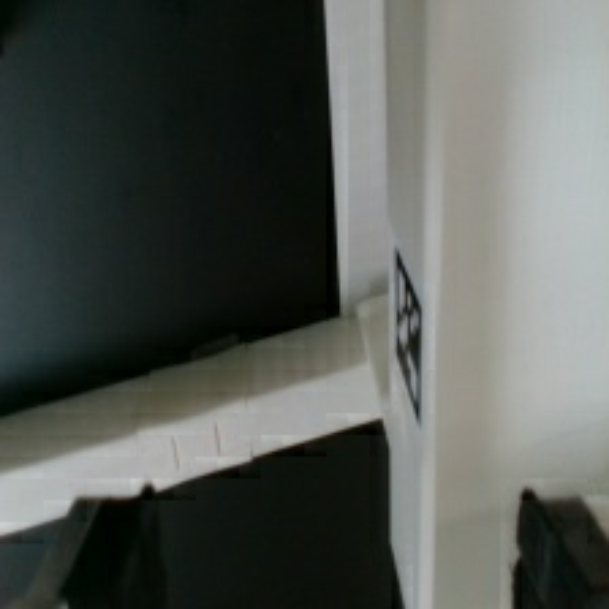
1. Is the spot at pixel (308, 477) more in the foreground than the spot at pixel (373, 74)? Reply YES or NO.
NO
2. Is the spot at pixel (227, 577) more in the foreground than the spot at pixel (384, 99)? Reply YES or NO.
NO
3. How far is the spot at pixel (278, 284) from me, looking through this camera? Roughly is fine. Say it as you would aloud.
Twenty-two centimetres
